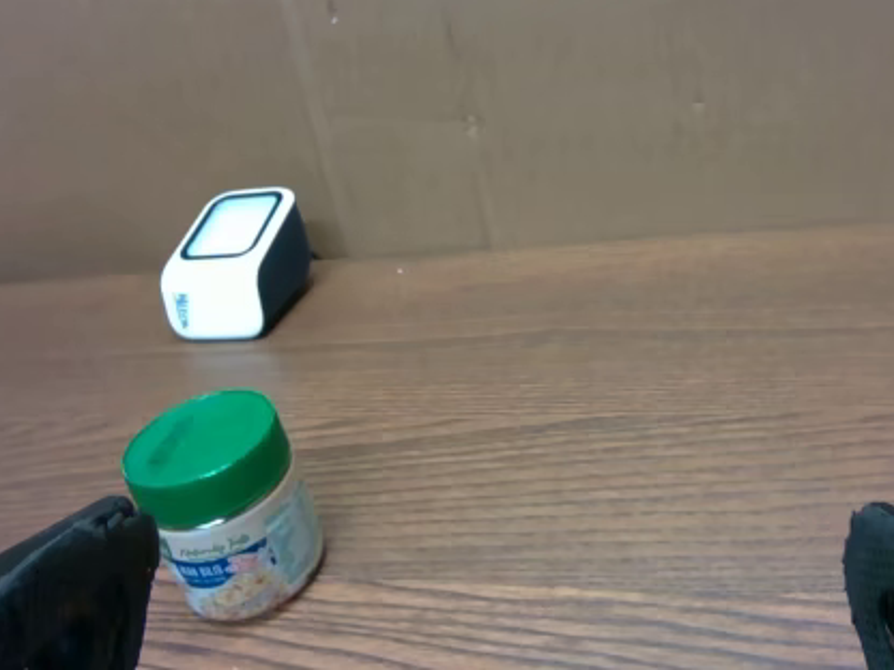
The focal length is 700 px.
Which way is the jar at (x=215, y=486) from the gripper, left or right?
left
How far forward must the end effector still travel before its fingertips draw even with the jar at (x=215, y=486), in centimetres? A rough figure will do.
15 cm
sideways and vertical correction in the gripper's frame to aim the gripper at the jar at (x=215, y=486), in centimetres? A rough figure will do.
12 cm left; 12 cm down
